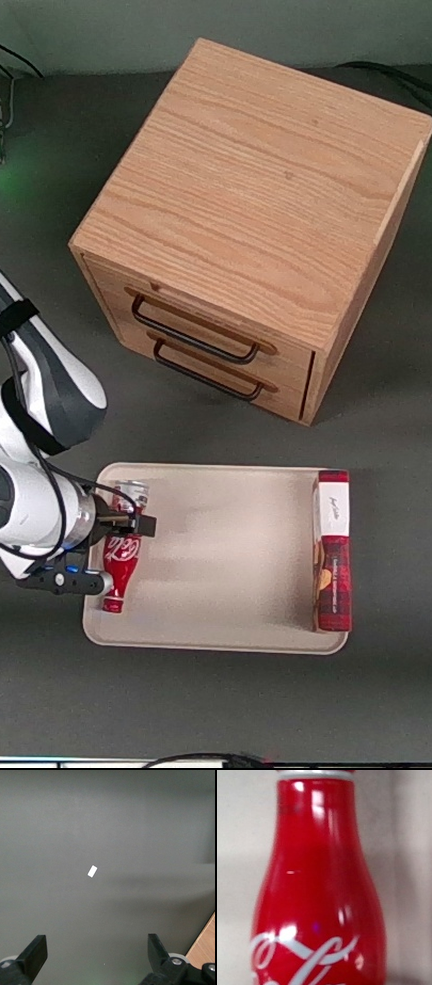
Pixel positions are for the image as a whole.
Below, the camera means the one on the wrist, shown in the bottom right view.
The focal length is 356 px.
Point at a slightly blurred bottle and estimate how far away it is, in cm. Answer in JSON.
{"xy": [317, 943], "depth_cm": 11.8}
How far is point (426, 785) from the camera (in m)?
0.147
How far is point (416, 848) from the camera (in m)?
0.153
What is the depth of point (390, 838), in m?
0.154
